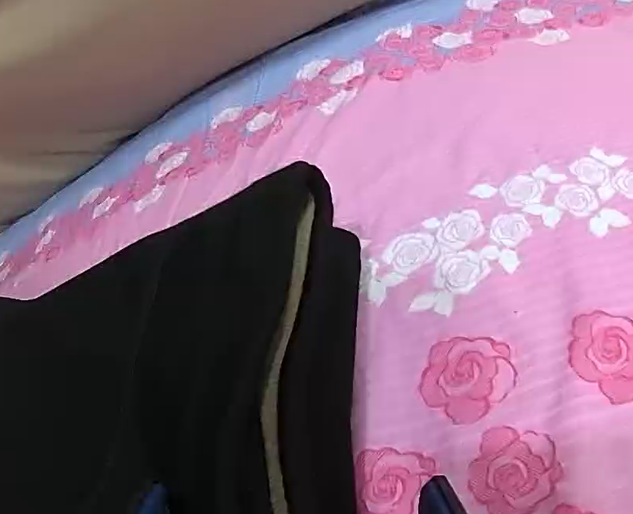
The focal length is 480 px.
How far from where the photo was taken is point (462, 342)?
0.178m

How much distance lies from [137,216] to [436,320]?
32.7 centimetres

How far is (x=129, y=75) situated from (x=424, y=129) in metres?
0.365

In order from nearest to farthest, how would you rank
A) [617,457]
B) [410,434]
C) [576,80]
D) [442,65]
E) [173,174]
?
[617,457] → [410,434] → [576,80] → [442,65] → [173,174]

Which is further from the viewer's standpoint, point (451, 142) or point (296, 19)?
point (296, 19)

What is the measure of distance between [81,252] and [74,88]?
0.714ft

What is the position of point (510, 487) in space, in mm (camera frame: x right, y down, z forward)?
(62, 69, 129)

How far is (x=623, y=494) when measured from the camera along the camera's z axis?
0.364 ft

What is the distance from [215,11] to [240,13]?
0.027m

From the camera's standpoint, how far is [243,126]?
45.7 cm

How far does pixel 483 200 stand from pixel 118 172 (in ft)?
1.453

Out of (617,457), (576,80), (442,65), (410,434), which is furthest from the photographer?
(442,65)

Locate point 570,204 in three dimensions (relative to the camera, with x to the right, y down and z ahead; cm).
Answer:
(12.1, -3.1, 21.0)

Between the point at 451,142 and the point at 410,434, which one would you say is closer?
the point at 410,434

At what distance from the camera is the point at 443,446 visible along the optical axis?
0.489 feet

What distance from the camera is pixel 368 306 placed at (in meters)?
0.211

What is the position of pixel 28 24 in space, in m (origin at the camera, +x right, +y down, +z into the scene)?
(-0.290, -0.268, 0.404)

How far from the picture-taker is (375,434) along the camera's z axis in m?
0.163

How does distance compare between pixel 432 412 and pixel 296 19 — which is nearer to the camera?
pixel 432 412

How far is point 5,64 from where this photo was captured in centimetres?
42.5

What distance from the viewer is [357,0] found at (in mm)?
490

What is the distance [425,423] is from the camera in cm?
15.8

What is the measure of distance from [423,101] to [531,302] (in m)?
0.210
